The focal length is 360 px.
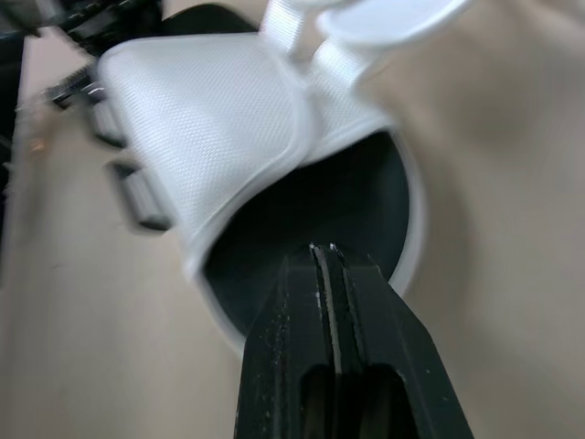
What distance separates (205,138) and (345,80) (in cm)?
5.5

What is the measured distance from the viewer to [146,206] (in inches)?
4.82

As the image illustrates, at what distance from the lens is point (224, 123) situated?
118 mm

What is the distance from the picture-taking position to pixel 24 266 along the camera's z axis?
0.649 ft

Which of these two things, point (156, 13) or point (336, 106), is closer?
point (336, 106)

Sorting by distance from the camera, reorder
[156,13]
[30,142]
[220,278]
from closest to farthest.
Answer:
[220,278], [156,13], [30,142]

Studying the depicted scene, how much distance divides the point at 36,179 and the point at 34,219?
0.04 meters

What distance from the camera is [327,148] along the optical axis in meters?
0.12

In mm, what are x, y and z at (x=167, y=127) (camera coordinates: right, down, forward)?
(-42, -31, 122)

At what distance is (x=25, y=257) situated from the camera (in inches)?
7.95

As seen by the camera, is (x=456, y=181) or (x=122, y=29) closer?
(x=456, y=181)

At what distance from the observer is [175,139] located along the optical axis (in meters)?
0.12

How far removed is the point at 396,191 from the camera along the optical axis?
129mm

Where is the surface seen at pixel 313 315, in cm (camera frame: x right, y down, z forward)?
(0.4, 1.7, 6.1)

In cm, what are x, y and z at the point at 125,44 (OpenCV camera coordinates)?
(-6.9, -7.2, 15.0)

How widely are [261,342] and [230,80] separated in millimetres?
99

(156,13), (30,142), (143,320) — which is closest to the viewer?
(143,320)

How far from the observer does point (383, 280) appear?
69mm

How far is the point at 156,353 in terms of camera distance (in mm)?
143

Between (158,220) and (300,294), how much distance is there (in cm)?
7.2

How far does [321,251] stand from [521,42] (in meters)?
0.18

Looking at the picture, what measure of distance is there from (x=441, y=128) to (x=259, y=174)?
9.8 cm
